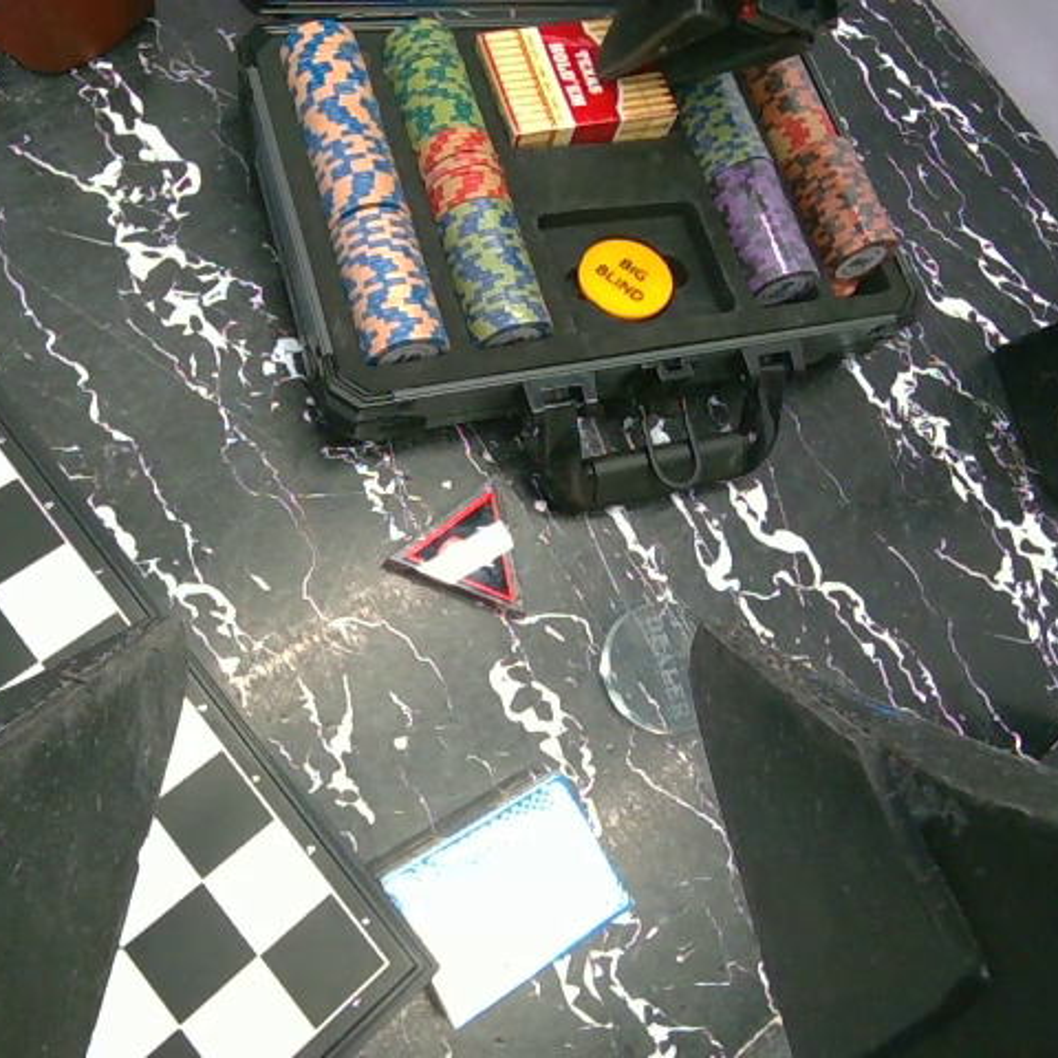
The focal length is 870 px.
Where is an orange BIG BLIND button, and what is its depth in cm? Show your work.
Position in the image: (624, 276)
Opposite edges: (585, 258), (668, 300)
Apparent span = √((668 − 585)² + (300 − 258)²) = 93 px
Actual span ≈ 4.7 cm
Depth = focal length × actual span ÷ apparent span = 870 × 4.7 ÷ 93 = 44.0 cm
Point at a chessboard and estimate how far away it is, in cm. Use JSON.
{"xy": [267, 948], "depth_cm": 32.9}
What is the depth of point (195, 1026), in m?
0.315
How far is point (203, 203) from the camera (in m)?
0.441
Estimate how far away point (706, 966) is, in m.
0.388
